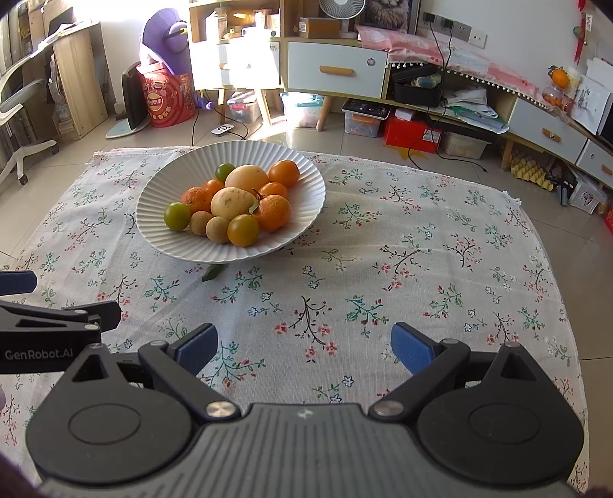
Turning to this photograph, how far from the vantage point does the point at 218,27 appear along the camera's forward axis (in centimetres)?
80.1

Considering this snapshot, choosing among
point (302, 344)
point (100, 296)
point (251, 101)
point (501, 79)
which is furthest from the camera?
point (251, 101)

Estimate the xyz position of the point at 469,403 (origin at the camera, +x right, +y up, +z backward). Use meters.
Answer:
(0.037, -0.032, -0.050)

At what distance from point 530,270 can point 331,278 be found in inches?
10.63

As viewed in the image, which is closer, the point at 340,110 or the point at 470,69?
the point at 470,69

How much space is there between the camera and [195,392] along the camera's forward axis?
2.42 inches

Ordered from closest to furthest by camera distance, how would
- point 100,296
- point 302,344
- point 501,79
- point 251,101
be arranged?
point 302,344 → point 100,296 → point 501,79 → point 251,101

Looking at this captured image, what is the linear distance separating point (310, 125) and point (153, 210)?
40.38 inches

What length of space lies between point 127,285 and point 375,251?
267 mm

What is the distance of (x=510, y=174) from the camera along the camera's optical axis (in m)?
1.044

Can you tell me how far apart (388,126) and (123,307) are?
1111 mm

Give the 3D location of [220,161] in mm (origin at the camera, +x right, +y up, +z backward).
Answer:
(-110, 131, -352)

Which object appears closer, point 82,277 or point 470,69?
point 82,277

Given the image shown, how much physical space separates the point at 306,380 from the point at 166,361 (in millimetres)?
155

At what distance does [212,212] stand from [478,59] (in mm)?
1169

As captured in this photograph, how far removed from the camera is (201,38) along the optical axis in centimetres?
84.9

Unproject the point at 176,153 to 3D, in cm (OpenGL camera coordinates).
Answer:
(-20.0, 16.7, -39.6)

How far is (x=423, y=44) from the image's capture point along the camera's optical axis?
758 mm

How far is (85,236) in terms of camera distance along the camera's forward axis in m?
0.300

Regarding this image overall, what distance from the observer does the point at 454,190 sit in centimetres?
37.6

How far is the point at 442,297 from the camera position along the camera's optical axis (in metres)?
0.258

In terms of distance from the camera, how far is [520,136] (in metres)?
0.858
